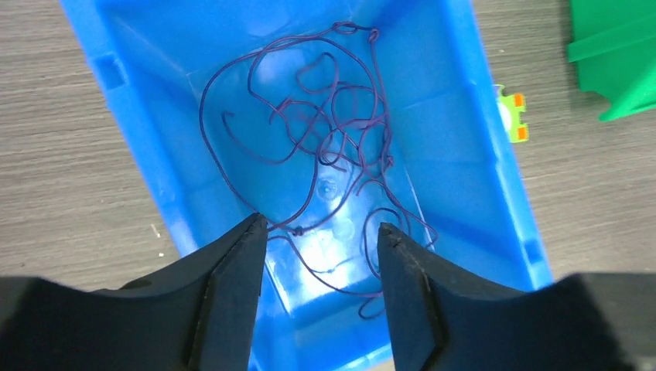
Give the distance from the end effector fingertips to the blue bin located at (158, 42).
12.2 cm, roughly.
